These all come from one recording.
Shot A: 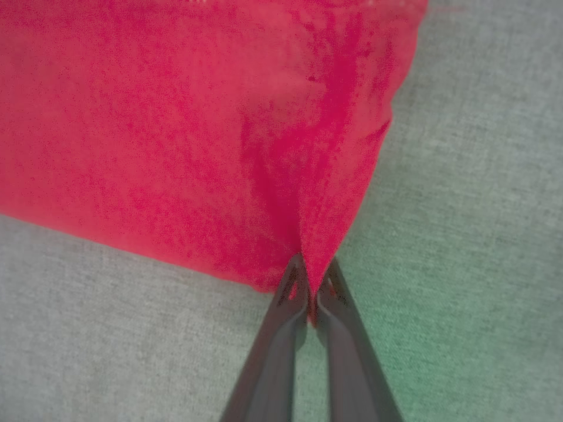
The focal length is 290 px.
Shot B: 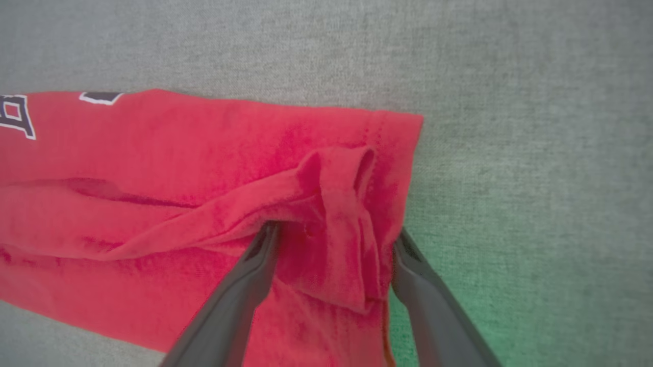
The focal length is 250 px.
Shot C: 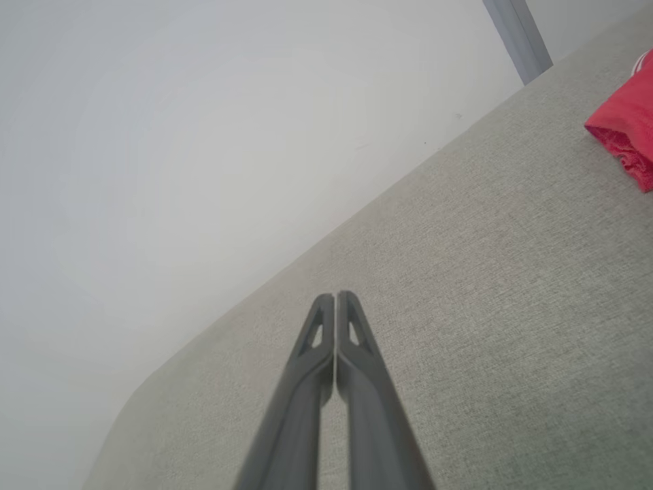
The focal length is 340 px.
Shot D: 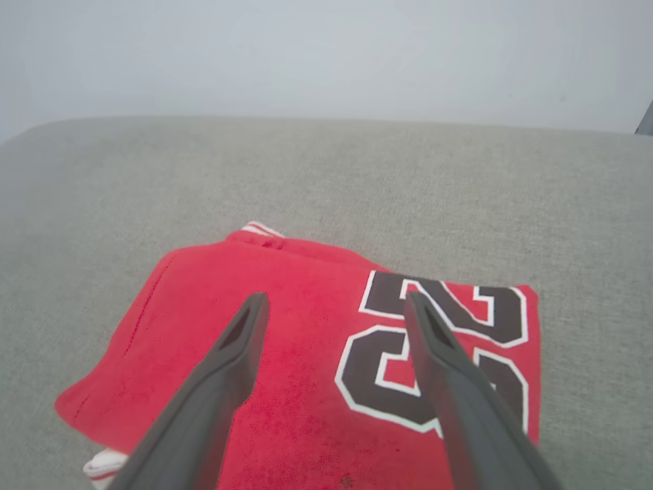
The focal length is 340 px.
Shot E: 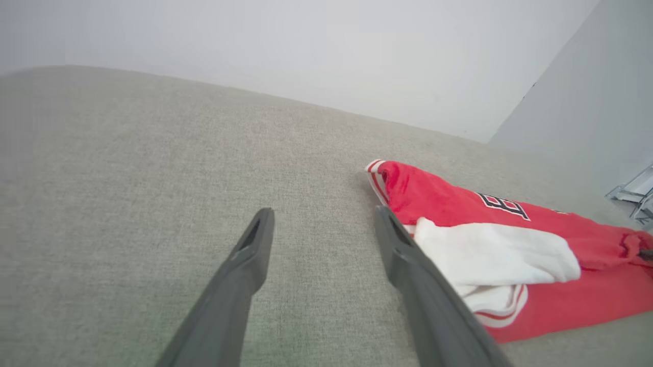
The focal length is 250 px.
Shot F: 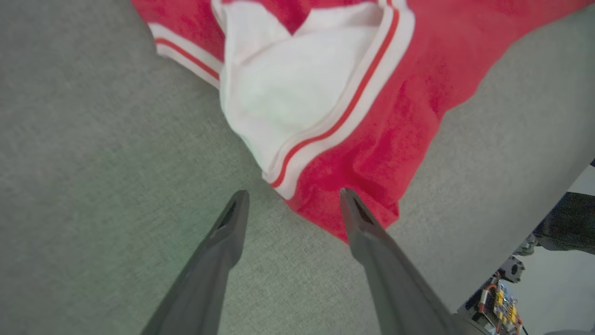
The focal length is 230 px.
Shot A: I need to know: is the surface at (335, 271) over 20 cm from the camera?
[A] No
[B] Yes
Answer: A
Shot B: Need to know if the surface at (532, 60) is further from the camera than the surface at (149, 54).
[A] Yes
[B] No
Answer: B
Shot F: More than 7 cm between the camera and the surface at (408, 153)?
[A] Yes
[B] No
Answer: A
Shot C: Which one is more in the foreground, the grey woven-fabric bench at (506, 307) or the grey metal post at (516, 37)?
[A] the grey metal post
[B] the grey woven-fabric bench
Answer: B
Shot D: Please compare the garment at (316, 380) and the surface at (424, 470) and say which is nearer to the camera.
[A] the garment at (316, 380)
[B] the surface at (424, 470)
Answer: B
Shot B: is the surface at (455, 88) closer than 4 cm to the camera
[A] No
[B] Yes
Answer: A
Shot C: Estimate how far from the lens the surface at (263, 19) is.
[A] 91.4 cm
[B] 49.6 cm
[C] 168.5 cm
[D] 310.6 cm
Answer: B
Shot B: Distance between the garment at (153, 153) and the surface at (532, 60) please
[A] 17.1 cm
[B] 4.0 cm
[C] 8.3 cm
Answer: A
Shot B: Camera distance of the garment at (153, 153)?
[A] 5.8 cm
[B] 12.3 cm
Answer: B
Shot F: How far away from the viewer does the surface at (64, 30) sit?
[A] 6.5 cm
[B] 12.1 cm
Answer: B
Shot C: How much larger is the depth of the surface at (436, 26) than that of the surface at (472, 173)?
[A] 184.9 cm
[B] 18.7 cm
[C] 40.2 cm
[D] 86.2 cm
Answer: B
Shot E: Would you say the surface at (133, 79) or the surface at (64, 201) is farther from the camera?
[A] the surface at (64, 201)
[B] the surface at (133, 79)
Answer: B
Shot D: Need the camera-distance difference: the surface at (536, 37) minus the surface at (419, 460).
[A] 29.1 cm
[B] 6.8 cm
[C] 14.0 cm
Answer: A
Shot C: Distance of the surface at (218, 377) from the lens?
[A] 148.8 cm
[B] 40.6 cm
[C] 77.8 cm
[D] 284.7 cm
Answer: B
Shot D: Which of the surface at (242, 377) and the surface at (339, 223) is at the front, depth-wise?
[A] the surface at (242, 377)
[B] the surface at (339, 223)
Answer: A
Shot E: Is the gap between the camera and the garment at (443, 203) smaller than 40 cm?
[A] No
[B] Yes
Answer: B
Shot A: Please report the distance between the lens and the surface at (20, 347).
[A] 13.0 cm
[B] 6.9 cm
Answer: A
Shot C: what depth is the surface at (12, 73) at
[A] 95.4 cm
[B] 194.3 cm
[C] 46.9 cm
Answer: C
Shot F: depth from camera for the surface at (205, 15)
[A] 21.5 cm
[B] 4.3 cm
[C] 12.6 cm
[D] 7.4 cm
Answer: C
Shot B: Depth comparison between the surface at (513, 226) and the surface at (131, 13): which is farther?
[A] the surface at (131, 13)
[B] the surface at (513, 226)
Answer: A
